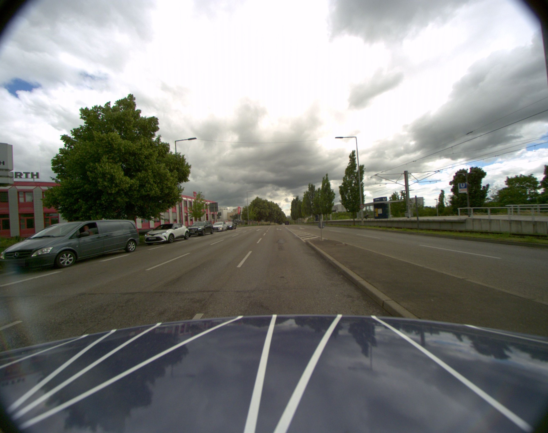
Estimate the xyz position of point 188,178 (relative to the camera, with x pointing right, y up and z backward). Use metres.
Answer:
(-8.30, 3.86, -18.44)

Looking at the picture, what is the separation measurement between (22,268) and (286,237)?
532 inches

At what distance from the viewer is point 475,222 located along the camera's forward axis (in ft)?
52.7

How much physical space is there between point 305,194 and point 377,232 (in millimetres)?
36610

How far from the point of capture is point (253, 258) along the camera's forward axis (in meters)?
8.06

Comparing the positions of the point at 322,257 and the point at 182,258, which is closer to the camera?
the point at 322,257

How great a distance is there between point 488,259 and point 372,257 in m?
3.83

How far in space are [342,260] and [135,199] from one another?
15143mm

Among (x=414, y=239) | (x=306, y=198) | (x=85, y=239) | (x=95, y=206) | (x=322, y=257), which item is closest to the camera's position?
(x=322, y=257)

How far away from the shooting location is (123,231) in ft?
33.4

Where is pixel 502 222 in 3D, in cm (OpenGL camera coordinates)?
(1684, -28, -1423)

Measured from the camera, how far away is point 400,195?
45.0m

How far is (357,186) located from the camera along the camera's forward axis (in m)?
25.3

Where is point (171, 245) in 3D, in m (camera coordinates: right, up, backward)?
(-7.37, -1.91, -13.70)

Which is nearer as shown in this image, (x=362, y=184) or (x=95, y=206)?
(x=95, y=206)

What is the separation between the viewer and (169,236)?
562 inches

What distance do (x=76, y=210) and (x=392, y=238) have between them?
21175mm

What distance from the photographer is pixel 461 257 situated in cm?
700

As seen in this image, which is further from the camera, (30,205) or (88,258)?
(30,205)

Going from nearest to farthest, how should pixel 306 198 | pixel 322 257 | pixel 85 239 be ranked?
1. pixel 322 257
2. pixel 85 239
3. pixel 306 198

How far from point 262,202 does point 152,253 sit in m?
66.0

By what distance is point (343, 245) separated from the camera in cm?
976

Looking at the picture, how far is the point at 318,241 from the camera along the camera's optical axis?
1160 centimetres
